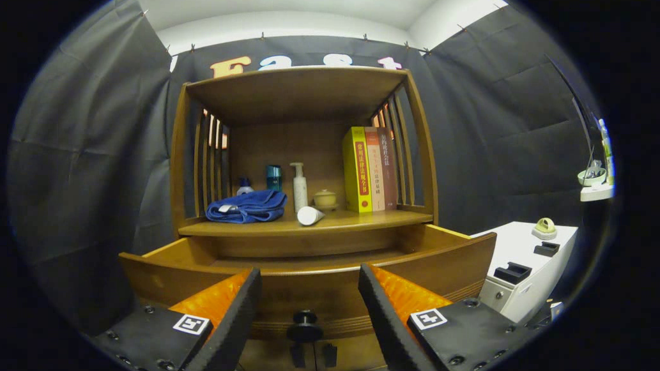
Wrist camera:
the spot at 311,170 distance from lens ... 77.7 cm
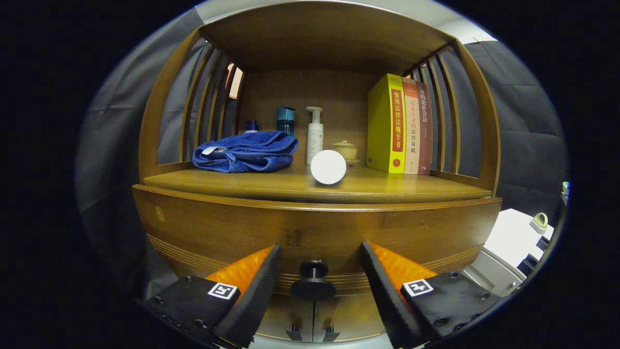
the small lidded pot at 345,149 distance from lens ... 51.6 cm
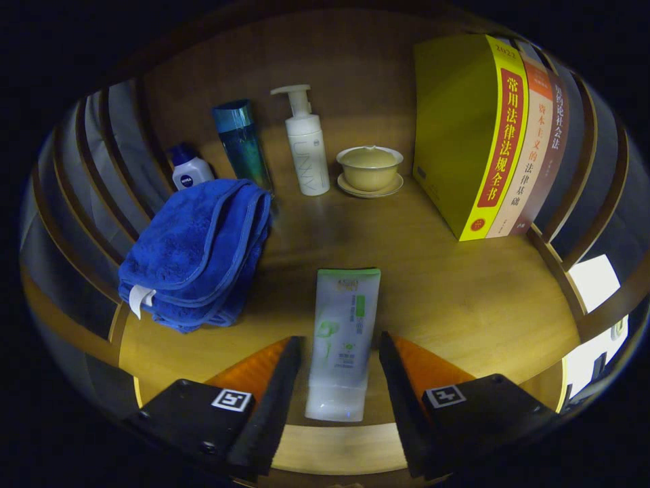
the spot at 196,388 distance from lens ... 6.1 cm
